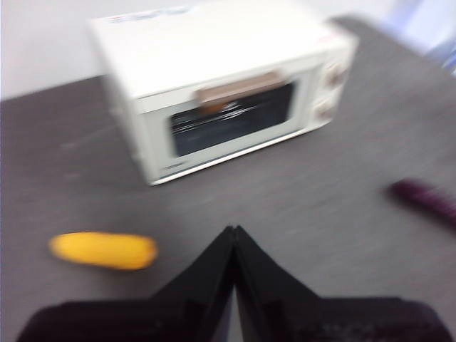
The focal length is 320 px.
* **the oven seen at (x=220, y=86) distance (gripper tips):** 13.2 in
